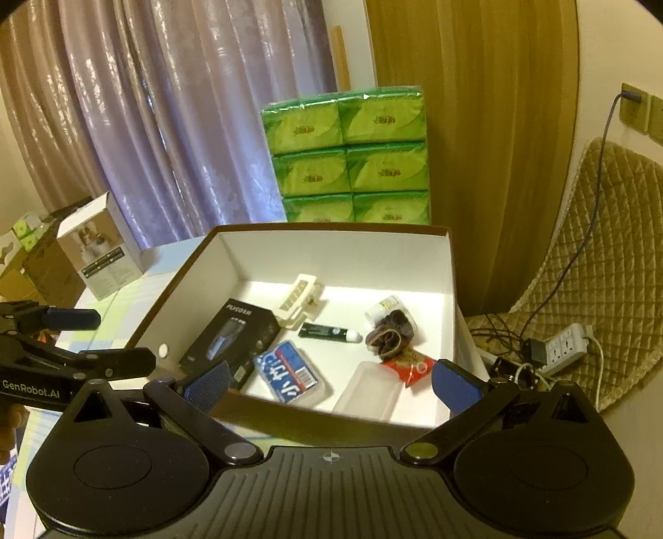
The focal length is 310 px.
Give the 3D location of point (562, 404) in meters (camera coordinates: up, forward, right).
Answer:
(-0.035, 0.068, 0.069)

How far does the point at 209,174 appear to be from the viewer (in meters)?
1.310

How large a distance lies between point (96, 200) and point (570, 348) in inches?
41.37

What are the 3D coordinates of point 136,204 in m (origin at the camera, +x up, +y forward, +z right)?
(0.418, 1.339, -0.993)

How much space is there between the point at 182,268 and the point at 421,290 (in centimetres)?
33.2

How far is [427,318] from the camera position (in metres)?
0.400

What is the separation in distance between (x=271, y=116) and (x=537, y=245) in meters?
0.761

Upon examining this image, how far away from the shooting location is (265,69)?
100.9cm

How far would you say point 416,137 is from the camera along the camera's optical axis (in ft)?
1.388

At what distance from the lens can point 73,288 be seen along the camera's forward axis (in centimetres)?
102.2

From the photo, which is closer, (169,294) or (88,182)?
(169,294)

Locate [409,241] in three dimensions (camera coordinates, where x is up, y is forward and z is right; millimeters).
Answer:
(55, 375, 99)

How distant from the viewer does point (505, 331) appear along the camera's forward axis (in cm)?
68.0

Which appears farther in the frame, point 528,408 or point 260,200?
point 260,200

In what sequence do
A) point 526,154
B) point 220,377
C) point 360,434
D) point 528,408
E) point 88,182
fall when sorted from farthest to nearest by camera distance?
point 88,182
point 526,154
point 360,434
point 220,377
point 528,408

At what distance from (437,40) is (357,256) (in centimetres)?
42.8

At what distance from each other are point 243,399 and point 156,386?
0.173m

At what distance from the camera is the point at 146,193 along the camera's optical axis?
1.307 meters

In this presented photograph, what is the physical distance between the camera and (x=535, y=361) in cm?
57.5

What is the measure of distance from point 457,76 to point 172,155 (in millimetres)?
1228

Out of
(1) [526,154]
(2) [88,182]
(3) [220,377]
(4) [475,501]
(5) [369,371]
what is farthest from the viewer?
(2) [88,182]

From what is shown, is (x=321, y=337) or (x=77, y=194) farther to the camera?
(x=77, y=194)

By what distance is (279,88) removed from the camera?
1061 mm
